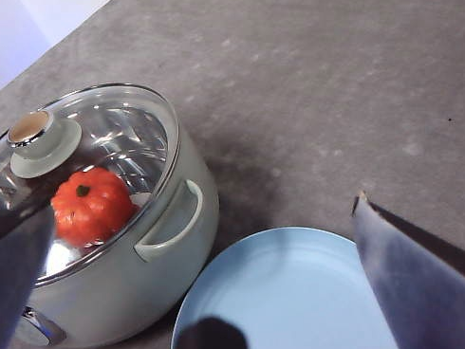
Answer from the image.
The along-axis distance from the fingertips to the plate near (292, 298) works out to 0.189 m.
The pumpkin near (90, 206) lies roughly 0.307 m from the fingertips.
The off-center distance of the plate near (292, 298) from the gripper centerline is 0.080 m to the right.
In the eye-in-hand camera, the up/down gap between the gripper's aim and the plate near (292, 298) is 0.214 m down.
